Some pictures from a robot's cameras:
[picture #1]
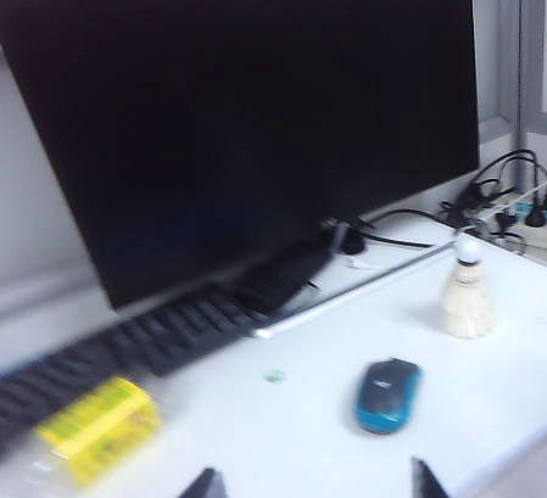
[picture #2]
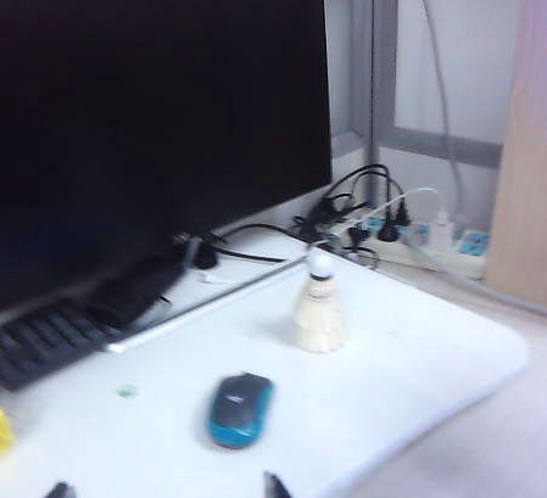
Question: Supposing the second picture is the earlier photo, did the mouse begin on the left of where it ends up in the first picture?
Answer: yes

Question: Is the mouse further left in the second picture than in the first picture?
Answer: yes

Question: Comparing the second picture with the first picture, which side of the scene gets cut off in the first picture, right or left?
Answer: right

